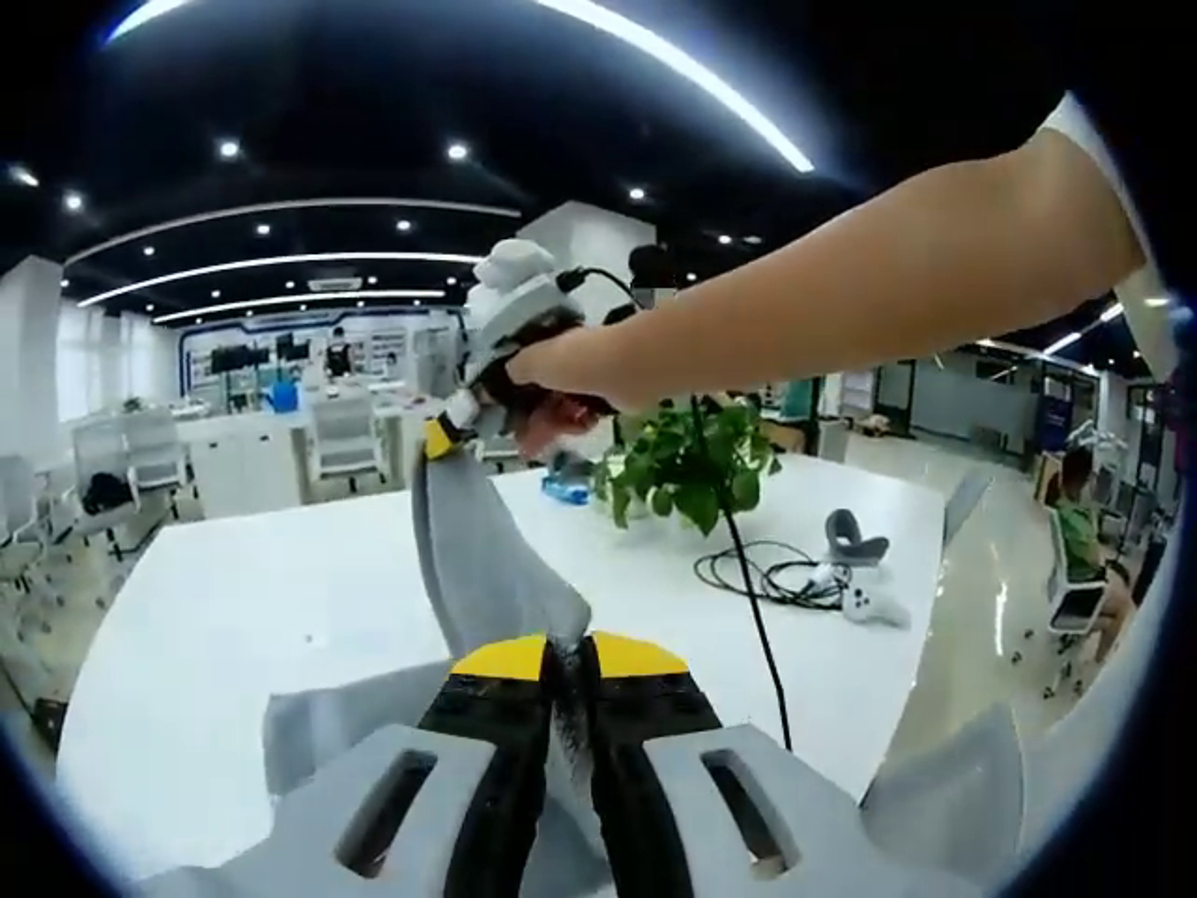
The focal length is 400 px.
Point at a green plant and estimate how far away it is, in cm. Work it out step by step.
Position in the image: (666, 468)
Edge pixels: (612, 512), (758, 430)
Size in pixels = √((758 - 612)² + (512 - 430)²) = 167 px
Physical size ≈ 35.4 cm
Depth = focal length × physical size / size in pixels = 400 × 35.4 / 167 = 84.8 cm
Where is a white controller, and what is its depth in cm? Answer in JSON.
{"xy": [863, 608], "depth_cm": 50.5}
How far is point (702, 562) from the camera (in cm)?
74.7
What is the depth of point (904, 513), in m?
0.960
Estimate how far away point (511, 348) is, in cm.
28.8
